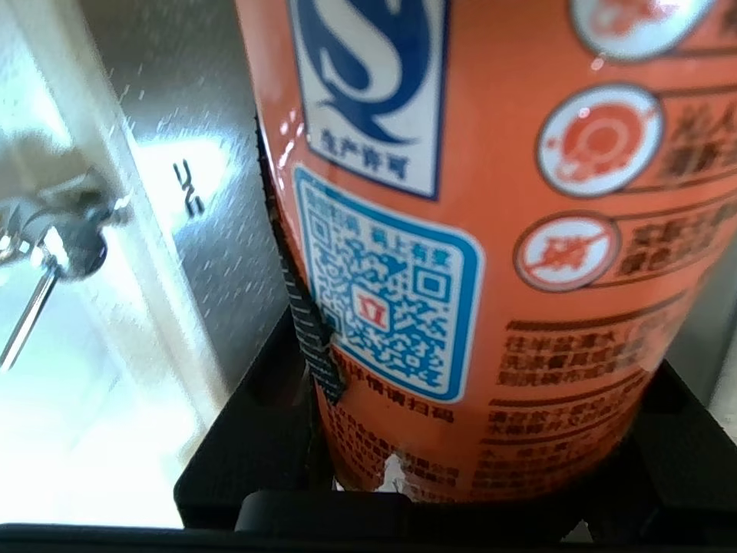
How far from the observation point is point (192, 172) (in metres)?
0.425

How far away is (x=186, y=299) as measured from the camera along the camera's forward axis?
1.512 feet

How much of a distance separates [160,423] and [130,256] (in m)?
0.225

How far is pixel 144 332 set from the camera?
0.553 m

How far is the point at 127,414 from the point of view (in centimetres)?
57.0

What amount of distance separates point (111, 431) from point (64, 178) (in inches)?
11.02

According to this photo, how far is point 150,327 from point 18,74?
10.30 inches

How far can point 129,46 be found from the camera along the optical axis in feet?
1.195

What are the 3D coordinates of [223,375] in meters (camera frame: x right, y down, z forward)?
(-0.146, 0.100, 0.515)

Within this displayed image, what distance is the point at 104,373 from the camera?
0.538 metres

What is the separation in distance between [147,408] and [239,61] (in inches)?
15.61

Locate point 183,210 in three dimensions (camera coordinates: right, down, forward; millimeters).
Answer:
(-154, -55, 430)

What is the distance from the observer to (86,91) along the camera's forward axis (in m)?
0.383

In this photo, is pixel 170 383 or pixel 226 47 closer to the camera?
pixel 226 47

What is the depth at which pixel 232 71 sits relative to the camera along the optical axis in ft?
1.379

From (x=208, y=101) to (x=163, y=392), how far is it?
34.6 centimetres

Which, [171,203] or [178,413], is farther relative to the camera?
[178,413]

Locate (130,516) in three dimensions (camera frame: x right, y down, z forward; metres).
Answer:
(-0.283, 0.287, 0.609)

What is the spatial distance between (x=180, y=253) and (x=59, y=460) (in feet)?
0.906

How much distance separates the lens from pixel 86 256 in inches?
14.13

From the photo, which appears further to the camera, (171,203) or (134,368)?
(134,368)
